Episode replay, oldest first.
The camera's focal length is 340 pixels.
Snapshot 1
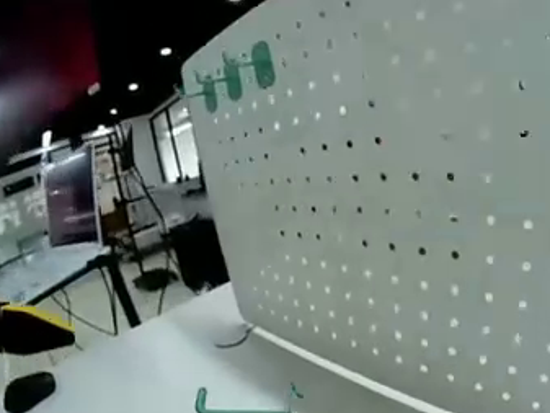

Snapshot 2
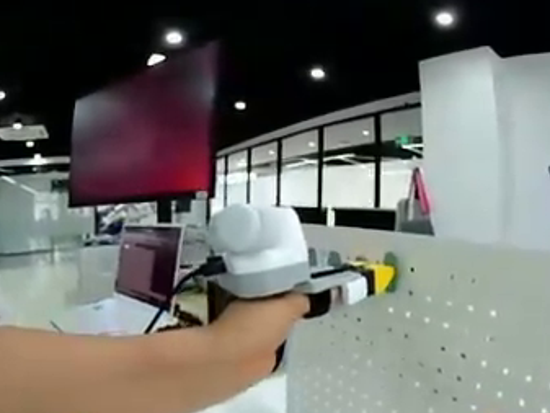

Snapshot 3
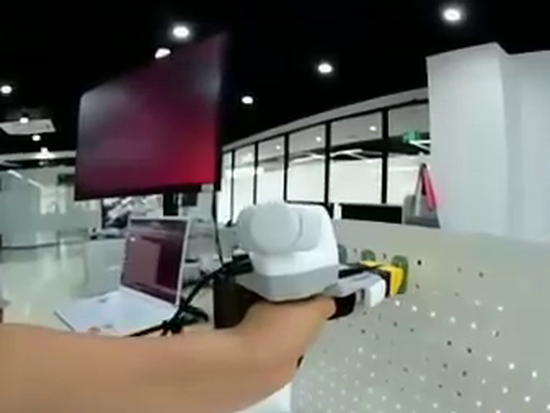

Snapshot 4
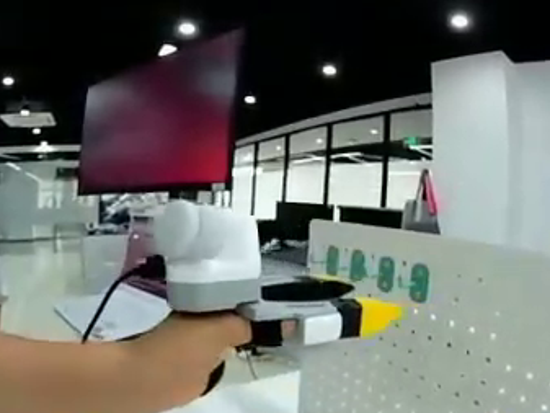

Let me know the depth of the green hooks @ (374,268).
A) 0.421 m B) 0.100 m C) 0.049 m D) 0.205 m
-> A)
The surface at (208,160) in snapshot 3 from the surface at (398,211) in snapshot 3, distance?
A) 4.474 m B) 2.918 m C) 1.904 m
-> B)
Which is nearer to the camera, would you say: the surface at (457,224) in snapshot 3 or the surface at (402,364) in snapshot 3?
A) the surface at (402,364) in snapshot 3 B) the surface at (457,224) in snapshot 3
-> A)
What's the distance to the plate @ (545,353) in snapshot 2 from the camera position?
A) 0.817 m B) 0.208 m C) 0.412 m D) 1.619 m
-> B)
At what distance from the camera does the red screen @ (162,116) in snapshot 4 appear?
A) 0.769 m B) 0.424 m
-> A)
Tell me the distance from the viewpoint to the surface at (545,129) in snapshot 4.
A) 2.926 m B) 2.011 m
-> B)
